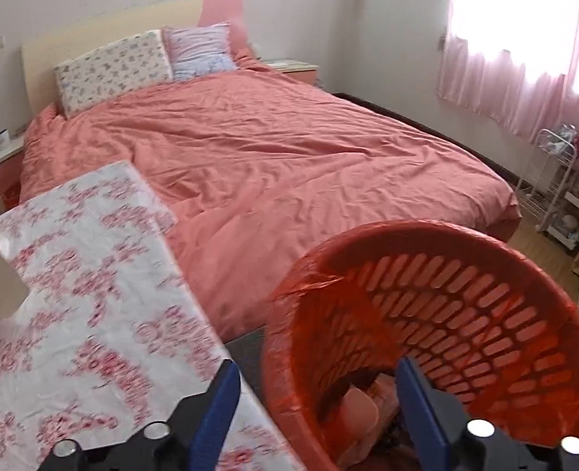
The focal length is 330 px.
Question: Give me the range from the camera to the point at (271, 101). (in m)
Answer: 1.413 m

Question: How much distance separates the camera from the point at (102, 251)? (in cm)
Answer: 25.2 cm

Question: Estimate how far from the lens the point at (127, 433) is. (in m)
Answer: 0.140 m

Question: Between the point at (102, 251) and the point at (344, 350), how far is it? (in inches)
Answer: 10.8 in

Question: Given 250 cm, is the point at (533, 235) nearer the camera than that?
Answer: Yes

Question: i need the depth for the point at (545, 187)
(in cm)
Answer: 172.8 cm

